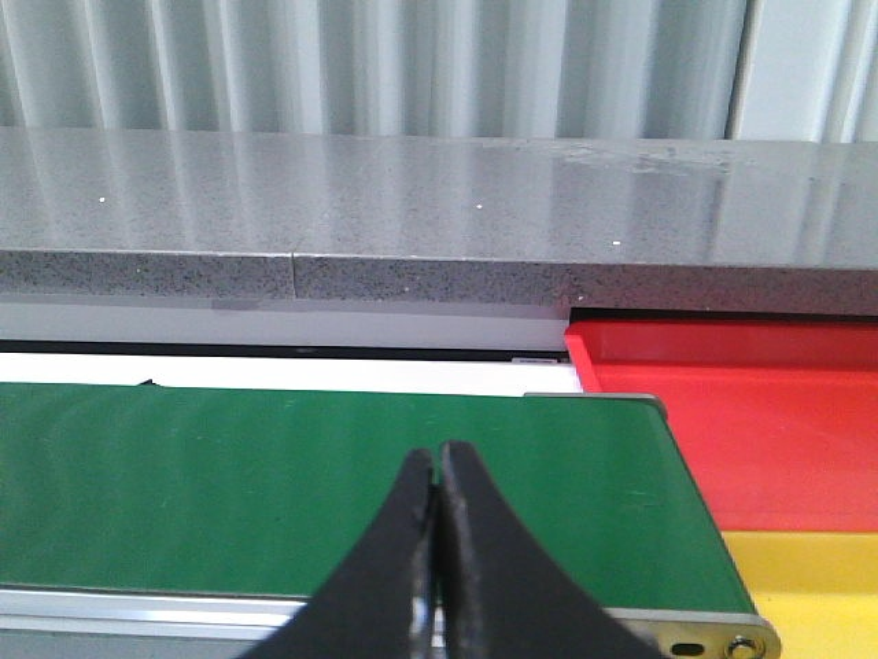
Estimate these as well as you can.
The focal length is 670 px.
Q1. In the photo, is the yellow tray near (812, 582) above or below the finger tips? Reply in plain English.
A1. In the photo, the yellow tray near (812, 582) is below the finger tips.

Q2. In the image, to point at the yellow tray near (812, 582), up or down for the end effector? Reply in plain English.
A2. I'd say down.

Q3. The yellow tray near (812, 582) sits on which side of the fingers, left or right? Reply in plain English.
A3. Right, judging by the image.

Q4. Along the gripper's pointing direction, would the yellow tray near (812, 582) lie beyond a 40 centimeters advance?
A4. No.

